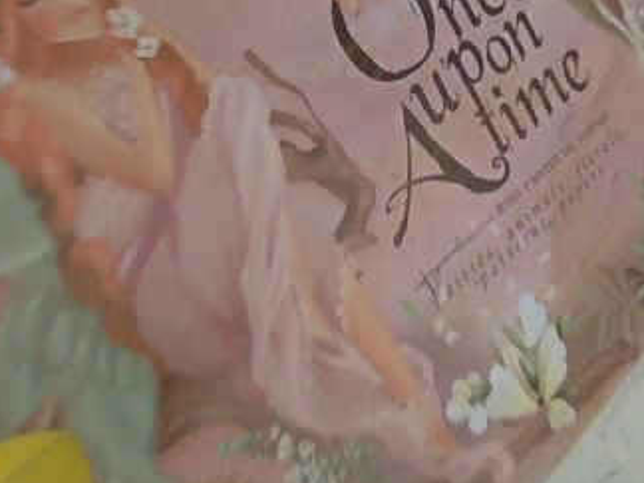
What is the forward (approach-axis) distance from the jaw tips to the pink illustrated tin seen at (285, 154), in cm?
Approximately 6.8 cm.

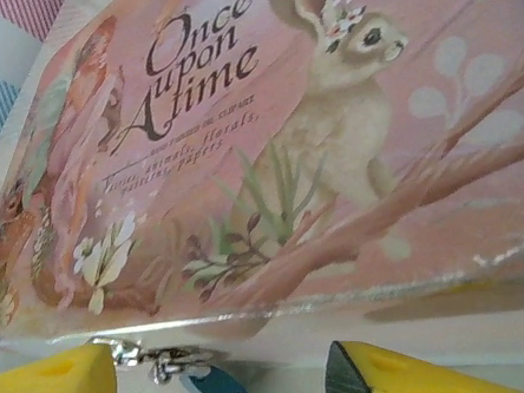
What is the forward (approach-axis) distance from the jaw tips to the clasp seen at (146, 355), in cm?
Approximately 4.4 cm.

